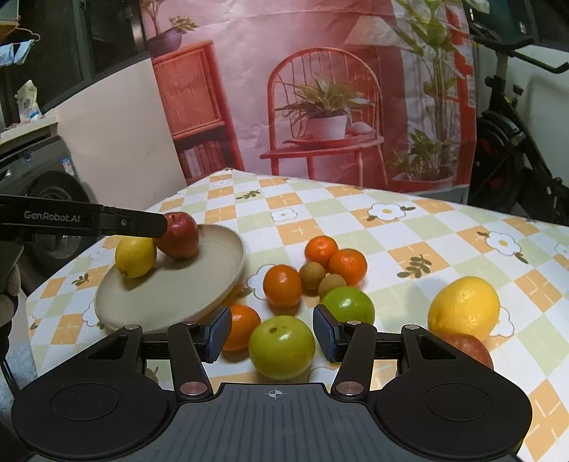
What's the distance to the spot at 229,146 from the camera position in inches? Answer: 33.0
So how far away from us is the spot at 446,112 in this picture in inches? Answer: 31.7
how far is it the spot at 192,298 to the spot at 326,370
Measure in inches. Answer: 6.3
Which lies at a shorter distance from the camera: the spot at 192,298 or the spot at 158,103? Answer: spot at 192,298
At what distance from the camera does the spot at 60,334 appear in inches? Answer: 10.1
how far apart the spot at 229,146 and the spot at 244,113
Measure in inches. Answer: 4.8
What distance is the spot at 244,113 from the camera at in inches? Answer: 31.0
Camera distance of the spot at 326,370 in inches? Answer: 7.3
